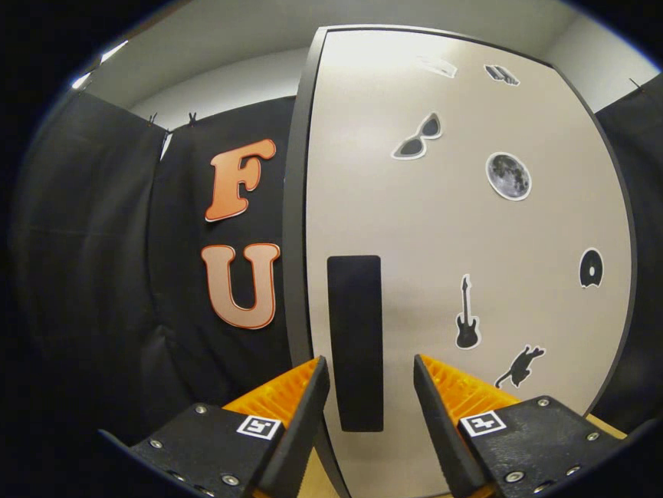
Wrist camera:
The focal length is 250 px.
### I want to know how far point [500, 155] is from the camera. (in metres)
Point [500, 155] sits about 0.165m away.

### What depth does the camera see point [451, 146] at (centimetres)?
It's 17.3cm away.

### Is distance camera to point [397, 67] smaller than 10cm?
Nope

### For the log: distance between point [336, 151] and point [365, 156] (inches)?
About 1.0in.

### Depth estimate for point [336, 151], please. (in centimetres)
It's 19.0cm away.

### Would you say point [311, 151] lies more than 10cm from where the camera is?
Yep

